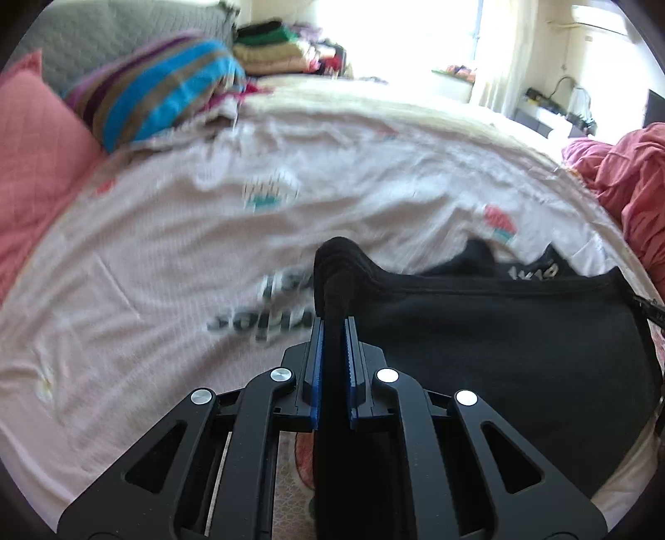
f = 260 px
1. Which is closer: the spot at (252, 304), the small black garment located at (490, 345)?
the small black garment located at (490, 345)
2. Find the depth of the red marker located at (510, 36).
I'd need a view that shows the red marker, and this one doesn't.
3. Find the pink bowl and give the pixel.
I don't see the pink bowl anywhere in the frame.
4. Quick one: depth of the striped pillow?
13.7 inches
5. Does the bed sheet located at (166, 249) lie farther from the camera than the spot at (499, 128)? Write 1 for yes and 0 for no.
0
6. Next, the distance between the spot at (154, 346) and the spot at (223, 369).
2.1 inches
